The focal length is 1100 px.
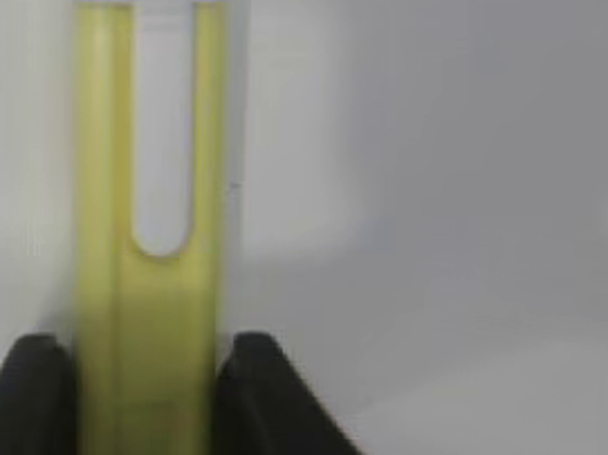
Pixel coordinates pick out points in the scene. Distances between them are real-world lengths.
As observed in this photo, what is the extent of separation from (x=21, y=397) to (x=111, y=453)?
1.9cm

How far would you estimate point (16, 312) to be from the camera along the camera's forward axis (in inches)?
4.67

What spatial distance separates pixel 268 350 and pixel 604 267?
0.153 feet

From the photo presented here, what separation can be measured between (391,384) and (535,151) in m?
0.032

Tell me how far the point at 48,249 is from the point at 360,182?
1.42 inches

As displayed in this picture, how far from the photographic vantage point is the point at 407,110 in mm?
127

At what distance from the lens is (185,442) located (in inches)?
4.67

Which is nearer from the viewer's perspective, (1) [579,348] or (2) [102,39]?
(2) [102,39]

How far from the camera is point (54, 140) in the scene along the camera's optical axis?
0.115 metres

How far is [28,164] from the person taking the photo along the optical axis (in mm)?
115

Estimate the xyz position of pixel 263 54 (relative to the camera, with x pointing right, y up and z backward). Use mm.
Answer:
(-4, 19, -120)

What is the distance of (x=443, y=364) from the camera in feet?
0.444

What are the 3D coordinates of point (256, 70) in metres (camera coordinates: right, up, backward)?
(-0.005, 0.017, -0.120)

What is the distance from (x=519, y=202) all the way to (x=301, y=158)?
2.7 centimetres

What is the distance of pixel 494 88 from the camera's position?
129 millimetres

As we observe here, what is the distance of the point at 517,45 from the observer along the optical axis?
12.9 centimetres

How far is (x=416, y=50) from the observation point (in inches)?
4.93

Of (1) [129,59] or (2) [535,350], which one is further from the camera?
(2) [535,350]

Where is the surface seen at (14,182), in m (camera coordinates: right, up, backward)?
(-0.031, 0.005, -0.115)
